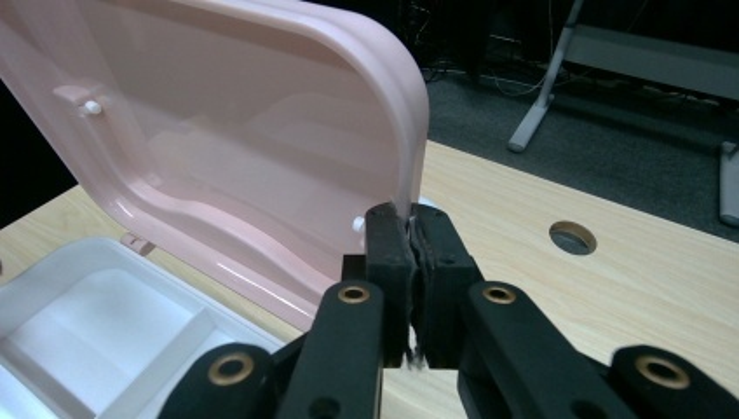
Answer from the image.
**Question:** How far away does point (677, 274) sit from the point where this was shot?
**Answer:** 15.1 inches

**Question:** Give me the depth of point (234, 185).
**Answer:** 8.2 inches

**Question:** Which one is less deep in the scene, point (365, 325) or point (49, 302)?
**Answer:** Point (365, 325)

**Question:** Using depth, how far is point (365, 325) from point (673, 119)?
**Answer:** 87.4 inches

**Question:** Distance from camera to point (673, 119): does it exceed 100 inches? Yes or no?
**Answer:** No

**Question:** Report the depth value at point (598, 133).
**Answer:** 65.0 inches

